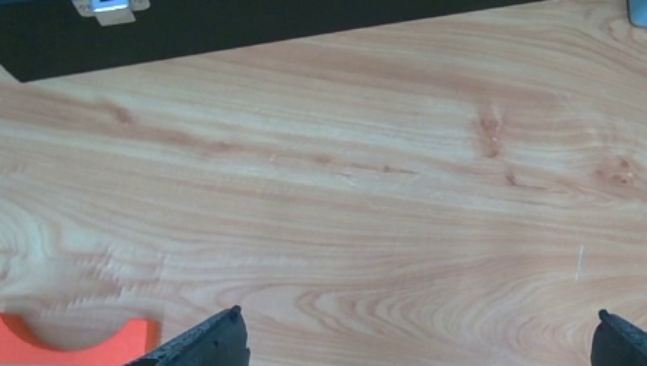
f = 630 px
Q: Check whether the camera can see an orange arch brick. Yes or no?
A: yes
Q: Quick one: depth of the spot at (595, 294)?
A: 357 mm
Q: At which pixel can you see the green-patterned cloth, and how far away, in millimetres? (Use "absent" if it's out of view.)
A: absent
